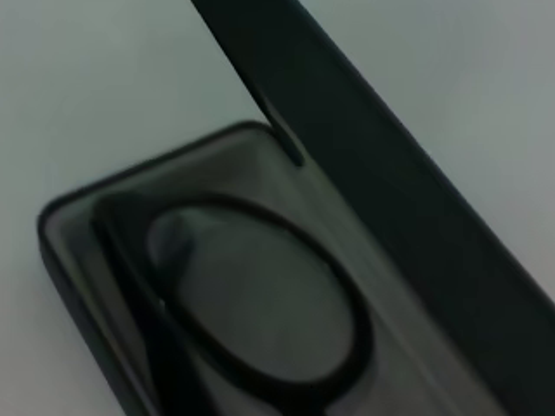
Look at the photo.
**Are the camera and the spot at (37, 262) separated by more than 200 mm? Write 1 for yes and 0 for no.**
1

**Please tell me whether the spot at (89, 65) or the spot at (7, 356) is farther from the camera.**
the spot at (89, 65)

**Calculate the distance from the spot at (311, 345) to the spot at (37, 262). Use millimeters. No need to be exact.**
68 mm

